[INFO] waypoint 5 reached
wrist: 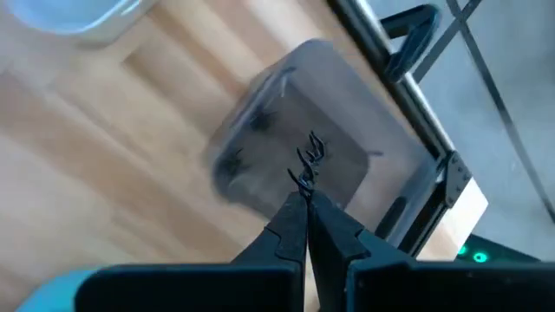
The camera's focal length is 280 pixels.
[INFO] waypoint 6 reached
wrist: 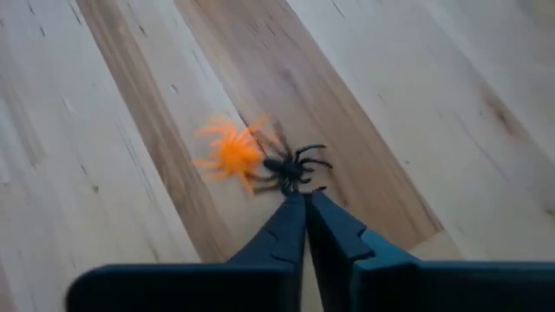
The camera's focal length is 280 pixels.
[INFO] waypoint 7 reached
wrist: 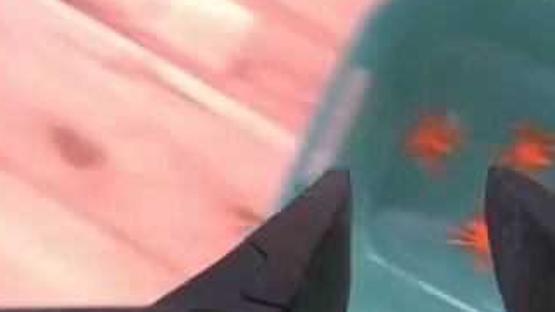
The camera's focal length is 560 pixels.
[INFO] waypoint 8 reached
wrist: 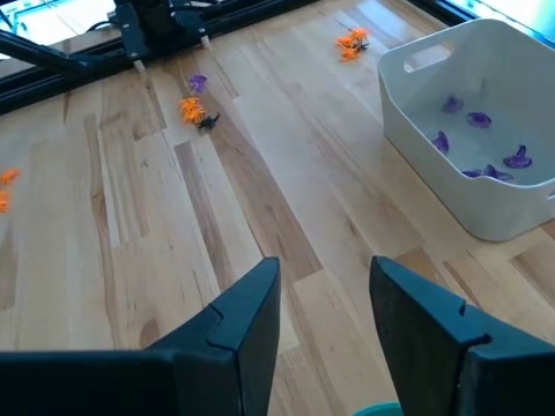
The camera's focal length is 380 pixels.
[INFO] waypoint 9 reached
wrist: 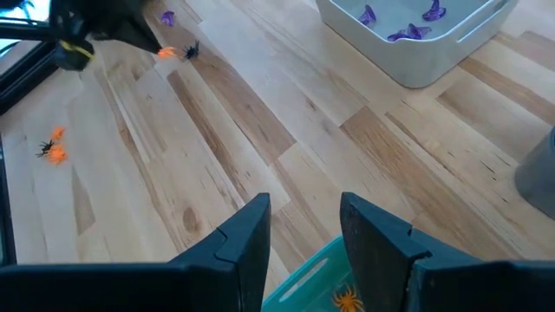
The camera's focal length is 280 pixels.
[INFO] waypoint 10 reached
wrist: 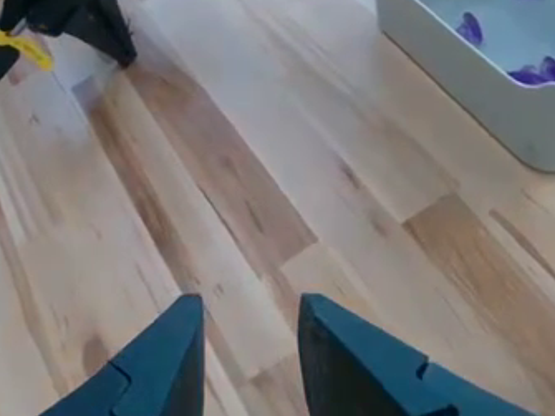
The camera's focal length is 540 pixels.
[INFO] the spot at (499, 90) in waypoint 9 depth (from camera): 269 mm
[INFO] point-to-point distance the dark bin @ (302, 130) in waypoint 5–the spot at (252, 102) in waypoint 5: 63 mm
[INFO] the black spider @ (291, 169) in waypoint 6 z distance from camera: 105 mm
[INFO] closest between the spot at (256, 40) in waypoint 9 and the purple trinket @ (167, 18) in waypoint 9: The spot at (256, 40) in waypoint 9
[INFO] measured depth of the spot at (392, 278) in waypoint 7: 269 mm
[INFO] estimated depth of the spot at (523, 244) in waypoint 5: 2451 mm
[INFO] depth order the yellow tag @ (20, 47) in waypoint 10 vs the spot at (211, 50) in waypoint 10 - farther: The spot at (211, 50) in waypoint 10
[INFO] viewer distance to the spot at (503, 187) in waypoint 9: 240 mm
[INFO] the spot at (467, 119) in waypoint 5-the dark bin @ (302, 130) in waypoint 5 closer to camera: The dark bin @ (302, 130) in waypoint 5
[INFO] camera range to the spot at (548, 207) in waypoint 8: 275 mm
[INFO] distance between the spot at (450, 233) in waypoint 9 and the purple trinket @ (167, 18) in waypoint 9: 517 mm
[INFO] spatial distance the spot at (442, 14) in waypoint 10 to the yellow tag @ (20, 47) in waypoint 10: 295 mm
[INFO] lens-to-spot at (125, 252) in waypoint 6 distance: 112 mm
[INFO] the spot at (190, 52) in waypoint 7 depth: 299 mm
